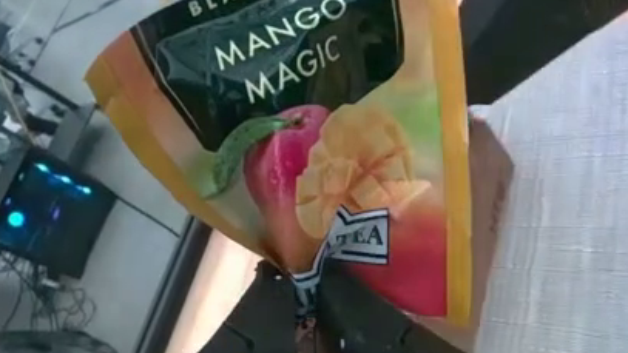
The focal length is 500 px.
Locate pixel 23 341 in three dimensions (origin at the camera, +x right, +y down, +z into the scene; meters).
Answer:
(-0.982, 0.560, 1.562)

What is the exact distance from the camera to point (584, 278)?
26.2 cm

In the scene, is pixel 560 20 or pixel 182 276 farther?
pixel 182 276

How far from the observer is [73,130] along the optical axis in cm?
276.4

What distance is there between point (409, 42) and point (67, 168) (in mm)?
2401

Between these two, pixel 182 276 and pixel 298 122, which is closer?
pixel 298 122

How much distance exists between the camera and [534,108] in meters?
0.322

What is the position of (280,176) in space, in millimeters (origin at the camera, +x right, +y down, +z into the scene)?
(-7, 0, 95)

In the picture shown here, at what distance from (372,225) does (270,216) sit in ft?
0.065

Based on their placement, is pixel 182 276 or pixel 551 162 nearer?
pixel 551 162

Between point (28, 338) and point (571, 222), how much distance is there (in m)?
1.784

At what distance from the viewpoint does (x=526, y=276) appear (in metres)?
0.277

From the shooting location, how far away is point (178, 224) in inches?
76.25

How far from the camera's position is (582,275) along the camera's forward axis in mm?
263

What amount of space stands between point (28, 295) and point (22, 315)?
0.102 meters

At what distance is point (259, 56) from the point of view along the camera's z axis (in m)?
0.092

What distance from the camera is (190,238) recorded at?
1.430 ft
